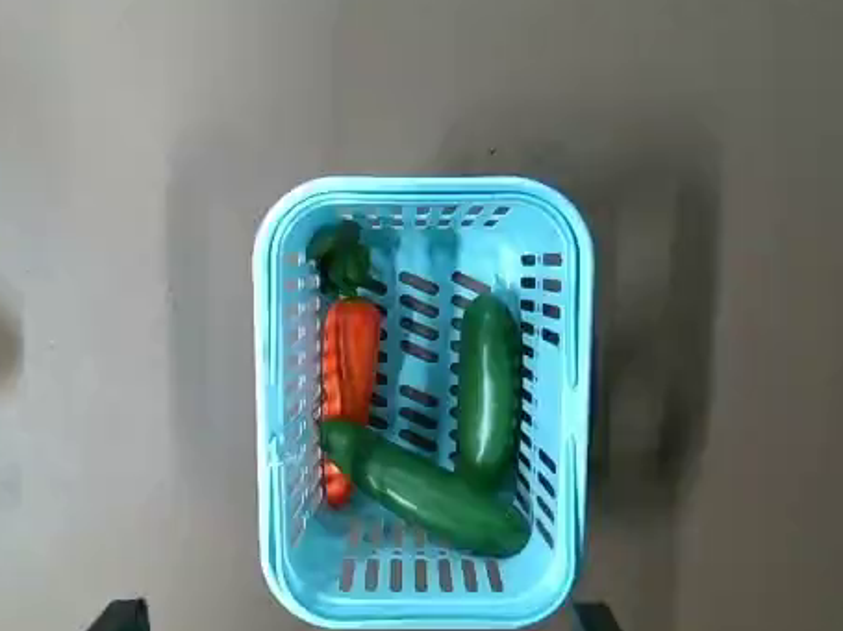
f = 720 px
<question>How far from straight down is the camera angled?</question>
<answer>4°</answer>
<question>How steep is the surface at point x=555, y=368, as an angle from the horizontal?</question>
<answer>85°</answer>
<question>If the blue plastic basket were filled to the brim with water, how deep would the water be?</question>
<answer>6.0 inches</answer>
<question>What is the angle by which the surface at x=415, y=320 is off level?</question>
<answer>2°</answer>
